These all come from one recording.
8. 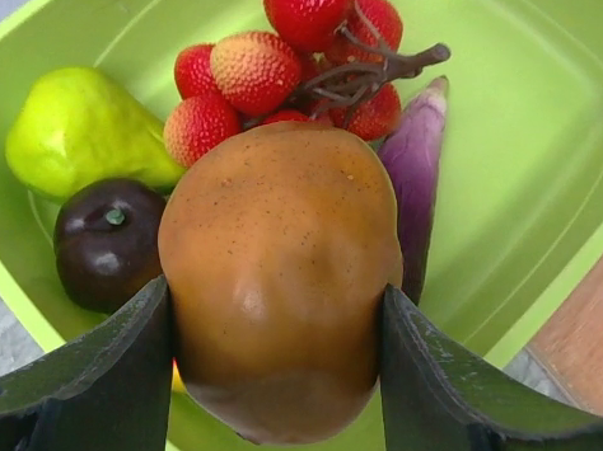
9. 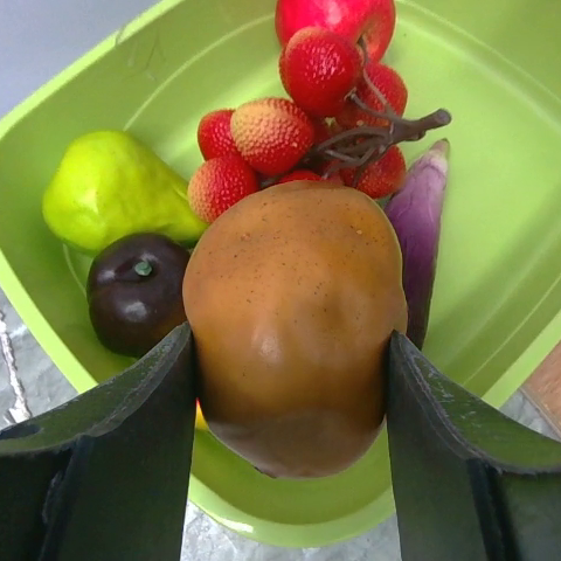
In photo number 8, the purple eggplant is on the right.
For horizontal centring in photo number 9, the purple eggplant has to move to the left.
